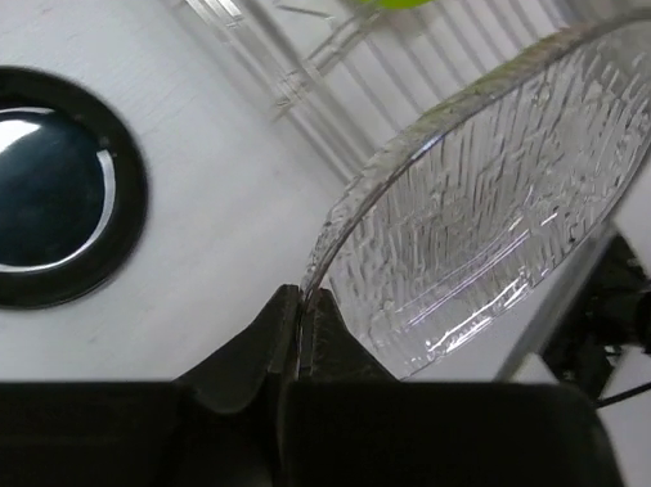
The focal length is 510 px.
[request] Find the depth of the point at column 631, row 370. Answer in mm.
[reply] 607mm
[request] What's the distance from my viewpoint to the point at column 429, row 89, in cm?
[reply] 47.7cm
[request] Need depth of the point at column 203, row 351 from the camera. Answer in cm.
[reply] 37.1cm
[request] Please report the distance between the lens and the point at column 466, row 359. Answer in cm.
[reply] 48.8cm
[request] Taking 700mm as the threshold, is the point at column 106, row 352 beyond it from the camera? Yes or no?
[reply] no
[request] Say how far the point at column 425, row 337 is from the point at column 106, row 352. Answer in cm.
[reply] 23.9cm
